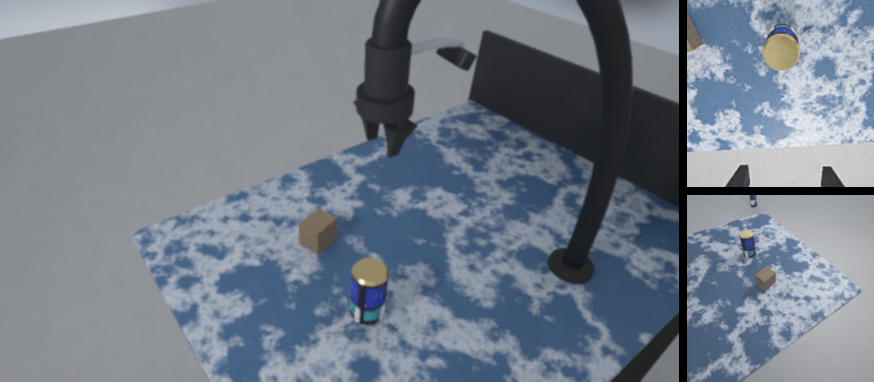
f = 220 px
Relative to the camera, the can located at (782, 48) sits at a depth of thirty-seven centimetres.
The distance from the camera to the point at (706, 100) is fifty-six centimetres.
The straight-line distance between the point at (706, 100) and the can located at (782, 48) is twenty-eight centimetres.
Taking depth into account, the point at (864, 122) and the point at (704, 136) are forty-four centimetres apart.
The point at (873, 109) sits fifty-six centimetres from the camera.
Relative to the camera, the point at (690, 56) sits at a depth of fifty-one centimetres.
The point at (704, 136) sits sixty-one centimetres from the camera.
